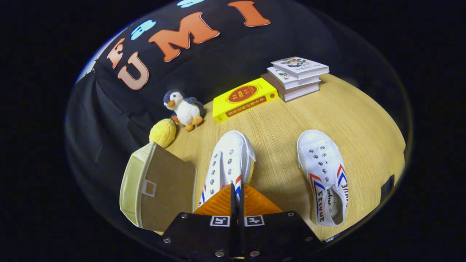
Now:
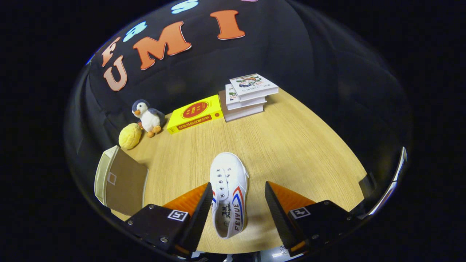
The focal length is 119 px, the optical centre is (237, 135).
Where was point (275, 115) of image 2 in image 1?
[332, 93]
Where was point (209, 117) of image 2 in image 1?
[263, 99]
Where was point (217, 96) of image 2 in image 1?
[262, 79]
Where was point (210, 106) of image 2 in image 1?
[261, 88]
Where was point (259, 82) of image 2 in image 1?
[306, 63]
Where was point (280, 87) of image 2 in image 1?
hidden
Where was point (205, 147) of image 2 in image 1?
[273, 131]
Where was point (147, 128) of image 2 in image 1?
[185, 121]
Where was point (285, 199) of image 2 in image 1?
on the gripper
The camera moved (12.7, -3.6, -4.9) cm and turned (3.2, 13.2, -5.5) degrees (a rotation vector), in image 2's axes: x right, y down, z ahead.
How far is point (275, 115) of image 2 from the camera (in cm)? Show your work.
In image 1: (332, 93)
Lens distortion: too large to triangulate
Estimated depth ≈ 41.8 cm
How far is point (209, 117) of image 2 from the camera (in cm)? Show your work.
In image 1: (263, 99)
Lens distortion: too large to triangulate
Estimated depth ≈ 47.8 cm
